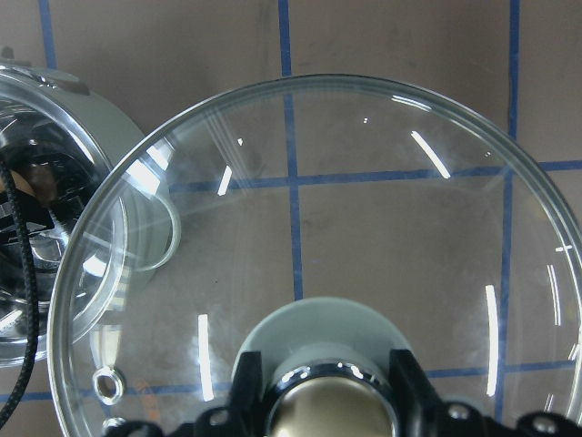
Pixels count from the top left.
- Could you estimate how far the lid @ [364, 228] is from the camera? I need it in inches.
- Along the camera's viewing axis, the lid @ [364, 228] is 18.4in out.
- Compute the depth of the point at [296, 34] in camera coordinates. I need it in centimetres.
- The estimated depth of the point at [296, 34] from the camera is 42.9cm.
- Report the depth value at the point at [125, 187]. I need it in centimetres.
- The point at [125, 187] lies at roughly 20.9cm from the camera.
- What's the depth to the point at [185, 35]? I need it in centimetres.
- In camera coordinates, the point at [185, 35] has a depth of 42.7cm.
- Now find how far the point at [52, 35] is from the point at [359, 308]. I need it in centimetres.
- The straight-line distance between the point at [359, 308] and the point at [52, 35] is 43.9cm.
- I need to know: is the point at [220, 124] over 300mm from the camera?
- No.
